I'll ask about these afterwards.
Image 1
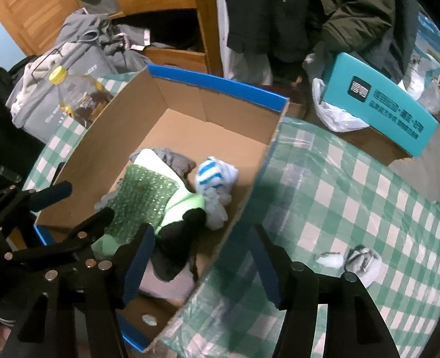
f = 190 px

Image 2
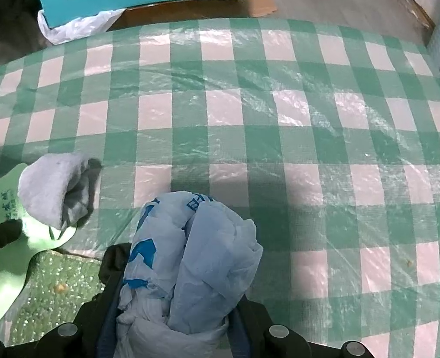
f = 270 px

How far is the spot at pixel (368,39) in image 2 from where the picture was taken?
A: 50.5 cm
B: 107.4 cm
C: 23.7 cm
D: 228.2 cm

C: 23.7 cm

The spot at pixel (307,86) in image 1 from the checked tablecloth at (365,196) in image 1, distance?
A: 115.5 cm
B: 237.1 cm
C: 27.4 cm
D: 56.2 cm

D: 56.2 cm

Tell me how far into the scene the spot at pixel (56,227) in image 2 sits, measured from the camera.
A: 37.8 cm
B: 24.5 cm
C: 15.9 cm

C: 15.9 cm

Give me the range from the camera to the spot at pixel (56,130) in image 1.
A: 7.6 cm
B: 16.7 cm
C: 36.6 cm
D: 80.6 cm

C: 36.6 cm

